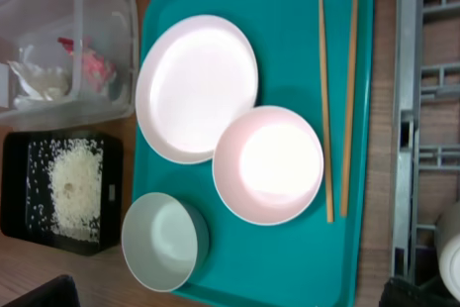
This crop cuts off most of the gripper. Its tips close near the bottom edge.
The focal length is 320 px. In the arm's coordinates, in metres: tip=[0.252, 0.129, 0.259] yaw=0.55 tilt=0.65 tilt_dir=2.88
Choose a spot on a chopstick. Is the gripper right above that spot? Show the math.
Chopstick: at (327, 196)
Spot straight below the gripper: (347, 217)
Offset right in the image ~ -0.018 m
Offset up in the image ~ 0.020 m
Image right, in the arm's axes = (cos(yaw), sin(yaw)) = (cos(0.55), sin(0.55)) = (0.853, 0.523)
Image up, in the arm's axes = (-sin(yaw), cos(yaw)) = (-0.523, 0.853)
Move = offset right * image right + offset up * image up = -0.018 * (0.853, 0.523) + 0.020 * (-0.523, 0.853) = (-0.026, 0.008) m
Goal = tip + move = (0.252, 0.129) + (-0.026, 0.008) = (0.226, 0.137) m
Length of the move = sqrt((-0.026)**2 + 0.008**2) = 0.027 m
Lined up (within 0.02 m)? 0.027 >= 0.02, so no
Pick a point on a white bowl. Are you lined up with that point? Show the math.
White bowl: at (165, 232)
Spot straight below the gripper: (347, 217)
Offset right in the image ~ -0.235 m
Offset up in the image ~ -0.034 m
Image right, in the arm's axes = (cos(yaw), sin(yaw)) = (cos(0.55), sin(0.55)) = (0.853, 0.523)
Image up, in the arm's axes = (-sin(yaw), cos(yaw)) = (-0.523, 0.853)
Move = offset right * image right + offset up * image up = -0.235 * (0.853, 0.523) + (-0.034) * (-0.523, 0.853) = (-0.183, -0.152) m
Goal = tip + move = (0.252, 0.129) + (-0.183, -0.152) = (0.069, -0.023) m
Length of the move = sqrt((-0.183)**2 + (-0.152)**2) = 0.238 m
Lined up (within 0.02 m)? 0.238 >= 0.02, so no
